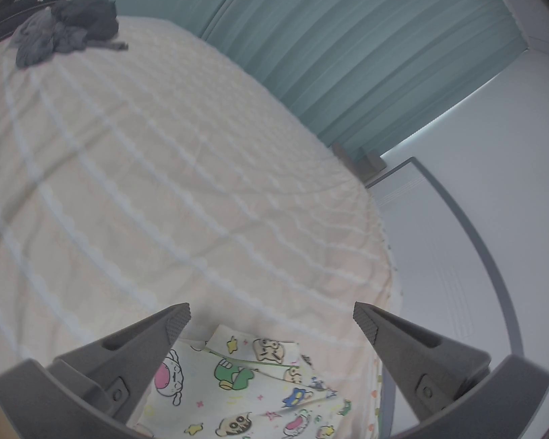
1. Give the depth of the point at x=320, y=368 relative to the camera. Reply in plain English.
Estimated at 26.7cm.
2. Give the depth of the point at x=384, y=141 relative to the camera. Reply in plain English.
Estimated at 132.0cm.
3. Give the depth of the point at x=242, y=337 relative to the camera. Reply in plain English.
Estimated at 22.2cm.
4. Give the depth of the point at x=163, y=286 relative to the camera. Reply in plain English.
Estimated at 18.5cm.
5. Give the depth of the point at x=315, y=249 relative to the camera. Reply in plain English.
Estimated at 43.0cm.
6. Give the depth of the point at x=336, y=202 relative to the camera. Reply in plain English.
Estimated at 59.4cm.
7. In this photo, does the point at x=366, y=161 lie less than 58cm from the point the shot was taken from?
No.
